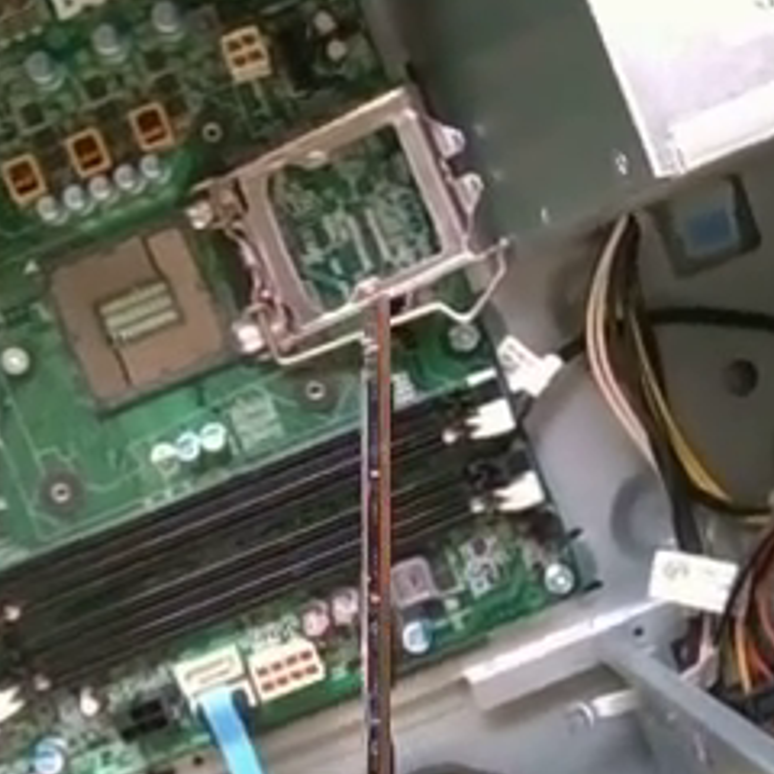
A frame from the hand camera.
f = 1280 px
Judging by the image, how wide do you think the square processor socket located at column 140, row 311 is? Answer in a sentence.
For the square processor socket located at column 140, row 311, the width is 4.1 cm.

How far is the square processor socket located at column 140, row 311 from the green motherboard located at column 4, row 501? Answer in a sentence.
Measured point to point, the square processor socket located at column 140, row 311 and the green motherboard located at column 4, row 501 are 6.4 cm apart.

